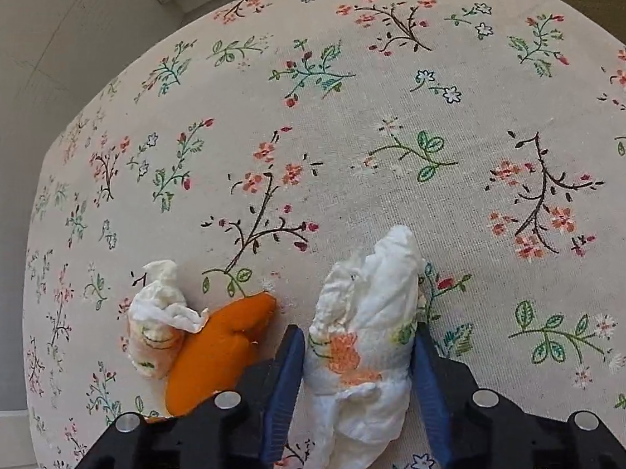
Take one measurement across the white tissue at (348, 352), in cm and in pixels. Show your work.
True size: about 3.3 cm
Edges: (307, 348), (409, 359)
Size in pixels = sqrt((409 - 307)^2 + (359 - 348)^2) = 103 px
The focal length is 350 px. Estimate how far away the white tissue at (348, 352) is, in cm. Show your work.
Distance = focal length * true size / size in pixels = 350 * 3.3 / 103 = 11.2 cm
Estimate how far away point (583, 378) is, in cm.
10.5
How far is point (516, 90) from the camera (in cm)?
13.1
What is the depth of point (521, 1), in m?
0.14
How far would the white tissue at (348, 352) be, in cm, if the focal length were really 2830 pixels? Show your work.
Distance = focal length * true size / size in pixels = 2830 * 3.3 / 103 = 90.7 cm
